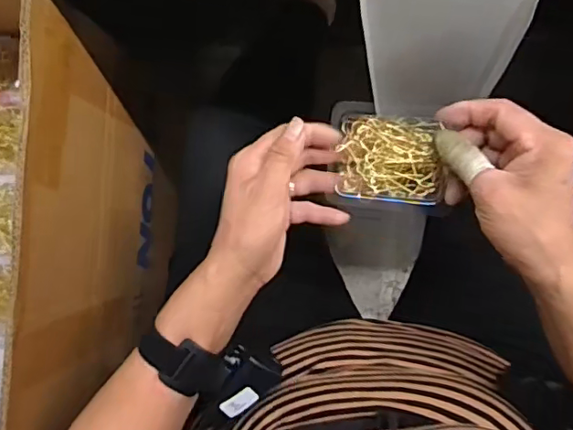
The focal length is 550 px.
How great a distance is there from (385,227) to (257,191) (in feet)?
2.367

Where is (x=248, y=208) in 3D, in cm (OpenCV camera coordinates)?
(-2.7, -0.5, 37.4)

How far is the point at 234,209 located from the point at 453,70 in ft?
0.646

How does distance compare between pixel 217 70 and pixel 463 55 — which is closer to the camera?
pixel 463 55

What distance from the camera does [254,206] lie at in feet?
1.225

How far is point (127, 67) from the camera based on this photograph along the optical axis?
0.647 meters

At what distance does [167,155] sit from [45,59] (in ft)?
0.978

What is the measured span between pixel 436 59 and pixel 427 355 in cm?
23.8

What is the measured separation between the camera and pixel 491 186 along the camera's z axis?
347 millimetres

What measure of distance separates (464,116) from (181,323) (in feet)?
0.783

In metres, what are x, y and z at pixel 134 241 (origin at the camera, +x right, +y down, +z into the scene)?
(-0.183, 0.033, 0.658)

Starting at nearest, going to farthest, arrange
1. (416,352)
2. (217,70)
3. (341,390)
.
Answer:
(341,390), (416,352), (217,70)

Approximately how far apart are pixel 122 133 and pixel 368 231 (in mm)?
601

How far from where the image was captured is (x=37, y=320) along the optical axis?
17.36 inches

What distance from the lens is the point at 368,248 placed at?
1079 millimetres

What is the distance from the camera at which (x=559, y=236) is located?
13.24 inches

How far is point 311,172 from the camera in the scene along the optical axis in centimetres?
43.4

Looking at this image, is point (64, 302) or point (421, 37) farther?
point (64, 302)

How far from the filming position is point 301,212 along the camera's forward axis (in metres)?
0.428

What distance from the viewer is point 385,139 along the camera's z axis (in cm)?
40.2

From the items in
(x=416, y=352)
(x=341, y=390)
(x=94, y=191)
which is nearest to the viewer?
(x=341, y=390)

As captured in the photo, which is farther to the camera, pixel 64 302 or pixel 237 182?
pixel 64 302

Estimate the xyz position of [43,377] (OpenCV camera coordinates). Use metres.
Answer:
(-0.202, 0.135, 0.451)
